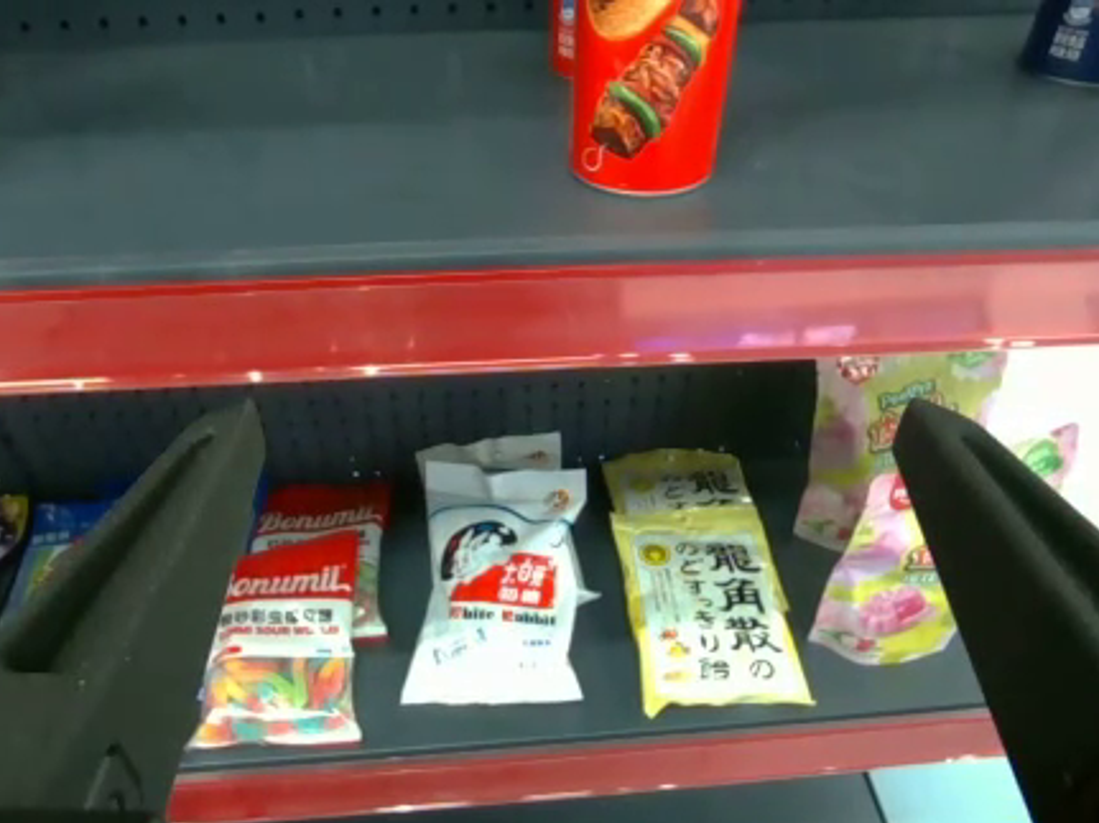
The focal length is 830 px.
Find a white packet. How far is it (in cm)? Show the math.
Position in the image: (498, 628)
Opposite edges: (494, 701), (506, 472)
Apparent span = sqrt((506 - 494)**2 + (701 - 472)**2) = 229 px
True span ~ 20.7 cm
Distance = focal length * true span / apparent span = 830 * 20.7 / 229 = 75.0 cm
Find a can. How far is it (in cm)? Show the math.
Position in the image: (651, 42)
Opposite edges: (572, 98), (722, 98)
Apparent span = 722 - 572 = 150 px
True span ~ 6.3 cm
Distance = focal length * true span / apparent span = 830 * 6.3 / 150 = 34.9 cm
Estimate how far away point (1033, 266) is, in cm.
34.1
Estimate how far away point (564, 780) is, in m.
0.68
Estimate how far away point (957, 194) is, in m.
0.36
